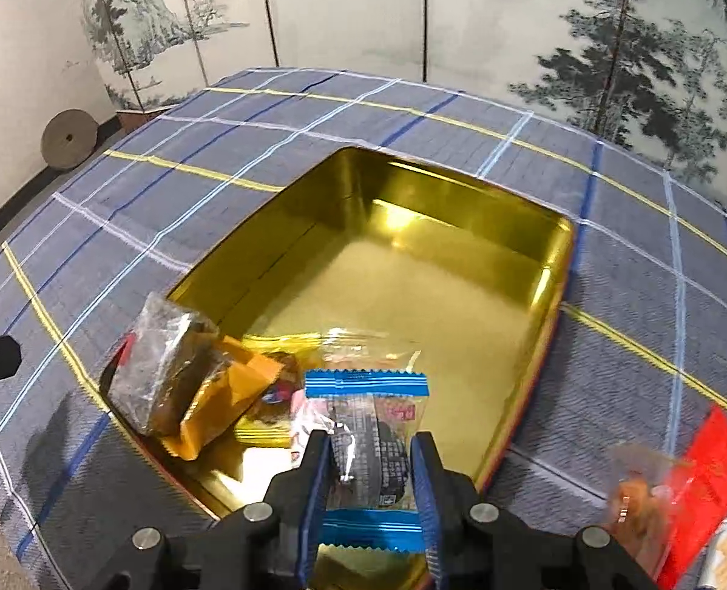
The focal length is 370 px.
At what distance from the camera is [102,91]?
1.992 metres

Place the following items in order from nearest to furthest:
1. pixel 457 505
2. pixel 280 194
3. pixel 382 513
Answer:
pixel 457 505
pixel 382 513
pixel 280 194

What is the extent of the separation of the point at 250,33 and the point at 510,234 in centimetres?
126.4

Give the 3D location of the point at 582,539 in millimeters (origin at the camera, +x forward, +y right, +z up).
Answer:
(56, 47, -50)

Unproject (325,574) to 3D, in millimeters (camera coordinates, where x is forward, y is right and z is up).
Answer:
(131, -18, -123)

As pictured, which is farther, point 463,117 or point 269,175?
point 463,117

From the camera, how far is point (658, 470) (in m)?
0.145

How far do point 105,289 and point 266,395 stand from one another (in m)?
0.202

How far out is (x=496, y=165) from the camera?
0.335m

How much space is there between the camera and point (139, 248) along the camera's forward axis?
0.287 m

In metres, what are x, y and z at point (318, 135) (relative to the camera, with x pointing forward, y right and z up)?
(0.386, -0.049, 0.178)

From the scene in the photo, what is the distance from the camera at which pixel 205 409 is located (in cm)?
15.4

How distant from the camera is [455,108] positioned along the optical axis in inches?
17.07

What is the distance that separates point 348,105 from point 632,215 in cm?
35.8

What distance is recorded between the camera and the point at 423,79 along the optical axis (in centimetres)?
94.9

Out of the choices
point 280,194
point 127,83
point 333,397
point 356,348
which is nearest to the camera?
point 333,397

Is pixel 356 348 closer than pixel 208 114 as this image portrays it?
Yes

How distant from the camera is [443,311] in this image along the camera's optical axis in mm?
225

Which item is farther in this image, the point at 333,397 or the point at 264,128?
the point at 264,128

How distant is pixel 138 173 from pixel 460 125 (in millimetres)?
391

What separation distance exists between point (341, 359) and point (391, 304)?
0.197 feet

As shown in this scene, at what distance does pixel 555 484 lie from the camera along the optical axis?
5.94 inches

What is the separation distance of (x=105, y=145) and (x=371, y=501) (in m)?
3.088
